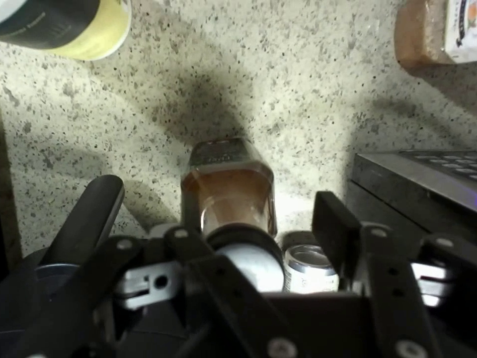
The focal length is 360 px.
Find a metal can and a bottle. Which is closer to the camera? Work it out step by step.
Metal can: pixel (312, 276), depth ≈ 34.0 cm
Bottle: pixel (228, 177), depth ≈ 23.1 cm
Comparison: 23.1 < 34.0
Answer: bottle
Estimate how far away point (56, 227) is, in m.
0.387
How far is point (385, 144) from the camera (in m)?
0.356
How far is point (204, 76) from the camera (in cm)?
34.4
